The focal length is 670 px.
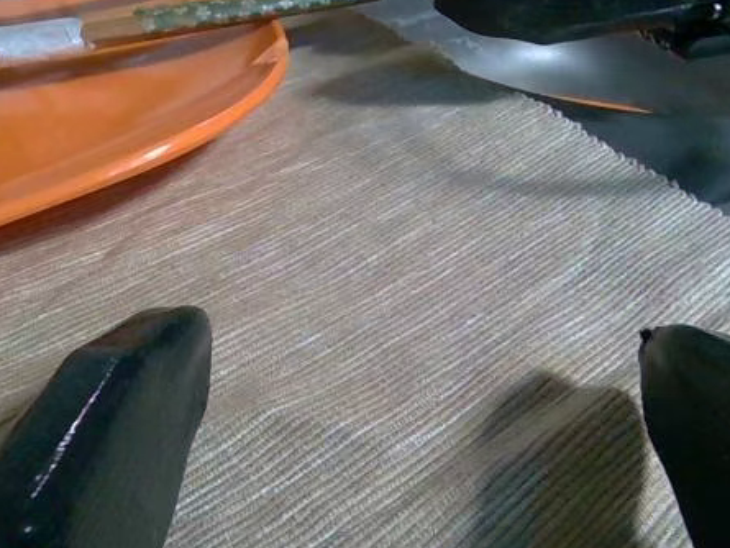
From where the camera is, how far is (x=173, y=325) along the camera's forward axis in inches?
3.52

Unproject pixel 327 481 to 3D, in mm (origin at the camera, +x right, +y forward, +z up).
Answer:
(-6, 101, -32)

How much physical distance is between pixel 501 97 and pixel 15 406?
151mm

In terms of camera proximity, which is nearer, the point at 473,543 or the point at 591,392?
the point at 473,543

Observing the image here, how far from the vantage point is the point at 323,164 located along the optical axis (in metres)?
0.17

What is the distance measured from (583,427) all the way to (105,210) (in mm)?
109

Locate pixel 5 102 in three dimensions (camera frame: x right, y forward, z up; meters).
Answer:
(-0.093, 0.172, 0.044)

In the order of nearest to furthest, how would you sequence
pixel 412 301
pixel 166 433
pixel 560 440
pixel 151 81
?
pixel 166 433
pixel 560 440
pixel 412 301
pixel 151 81

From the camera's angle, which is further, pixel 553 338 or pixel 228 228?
pixel 228 228

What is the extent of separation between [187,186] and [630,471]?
112mm

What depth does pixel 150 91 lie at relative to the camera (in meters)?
0.18

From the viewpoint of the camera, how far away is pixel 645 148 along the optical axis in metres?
0.19

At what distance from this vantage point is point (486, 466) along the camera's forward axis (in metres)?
0.10

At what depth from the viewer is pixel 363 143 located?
17.7cm

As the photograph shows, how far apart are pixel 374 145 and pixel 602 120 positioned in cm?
7.3

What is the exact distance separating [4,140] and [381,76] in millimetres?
105

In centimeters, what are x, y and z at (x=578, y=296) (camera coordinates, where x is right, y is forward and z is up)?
(4.4, 13.7, -0.5)

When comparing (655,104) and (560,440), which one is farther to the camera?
(655,104)

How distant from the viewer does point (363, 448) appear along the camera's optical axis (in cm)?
10.6

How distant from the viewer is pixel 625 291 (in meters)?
0.14

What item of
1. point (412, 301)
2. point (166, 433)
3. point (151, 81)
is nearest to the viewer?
point (166, 433)

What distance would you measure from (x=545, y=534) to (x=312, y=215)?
8.6cm

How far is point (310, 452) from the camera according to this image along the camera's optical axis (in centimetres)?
10.4
